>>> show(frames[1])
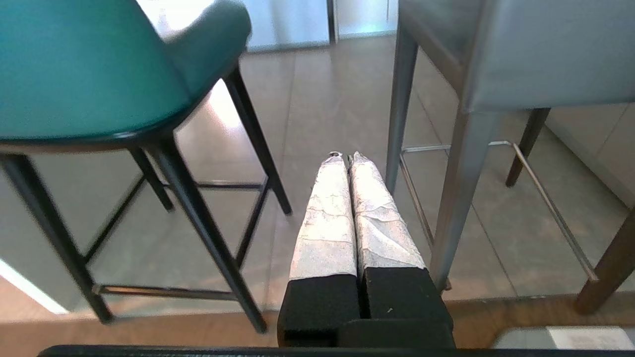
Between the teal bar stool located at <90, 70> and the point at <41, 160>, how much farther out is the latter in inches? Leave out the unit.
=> 17
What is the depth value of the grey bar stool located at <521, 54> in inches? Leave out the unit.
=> 14
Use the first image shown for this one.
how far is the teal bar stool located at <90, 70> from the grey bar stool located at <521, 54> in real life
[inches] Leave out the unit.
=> 18
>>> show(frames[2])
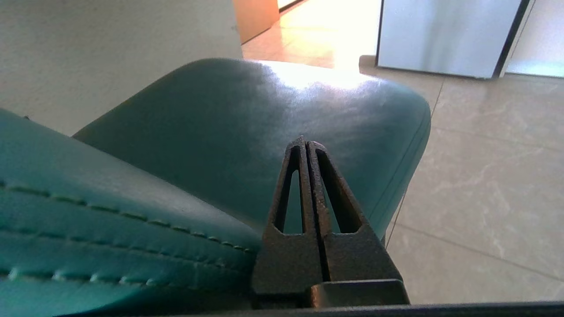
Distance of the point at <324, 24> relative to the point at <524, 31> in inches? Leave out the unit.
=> 56
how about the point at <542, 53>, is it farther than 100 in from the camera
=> no
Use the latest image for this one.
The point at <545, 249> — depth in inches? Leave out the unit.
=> 31
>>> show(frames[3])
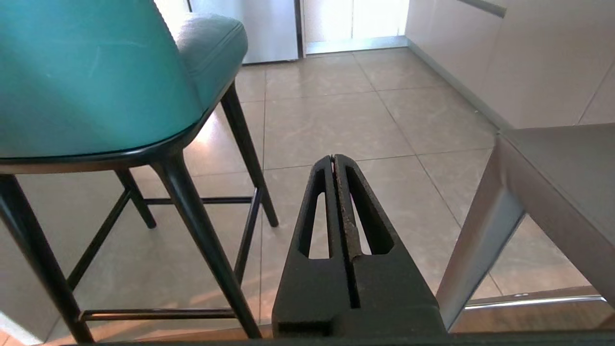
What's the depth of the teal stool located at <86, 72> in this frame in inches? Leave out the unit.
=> 11
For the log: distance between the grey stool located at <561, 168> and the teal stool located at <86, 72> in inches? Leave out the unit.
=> 17
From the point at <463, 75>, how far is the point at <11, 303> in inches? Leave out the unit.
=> 69
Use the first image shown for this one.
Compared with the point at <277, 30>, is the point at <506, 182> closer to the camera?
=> yes
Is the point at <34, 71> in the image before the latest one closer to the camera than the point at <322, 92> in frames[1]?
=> yes
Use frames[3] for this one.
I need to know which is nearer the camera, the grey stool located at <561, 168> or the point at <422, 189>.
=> grey stool located at <561, 168>
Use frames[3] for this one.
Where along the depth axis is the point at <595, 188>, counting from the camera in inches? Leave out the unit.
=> 10
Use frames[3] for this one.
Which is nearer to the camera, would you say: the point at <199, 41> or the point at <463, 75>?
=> point at <199, 41>
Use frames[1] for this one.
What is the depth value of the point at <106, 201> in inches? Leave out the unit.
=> 38
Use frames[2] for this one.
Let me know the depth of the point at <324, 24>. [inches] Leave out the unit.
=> 94
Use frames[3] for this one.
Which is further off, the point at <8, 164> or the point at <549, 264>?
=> point at <549, 264>
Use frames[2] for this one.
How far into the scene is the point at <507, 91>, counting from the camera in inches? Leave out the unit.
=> 55
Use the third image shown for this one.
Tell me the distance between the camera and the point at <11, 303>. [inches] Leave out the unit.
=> 25
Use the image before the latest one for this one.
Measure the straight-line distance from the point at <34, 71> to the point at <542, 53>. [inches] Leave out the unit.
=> 77
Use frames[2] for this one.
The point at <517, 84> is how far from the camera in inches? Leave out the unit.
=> 57
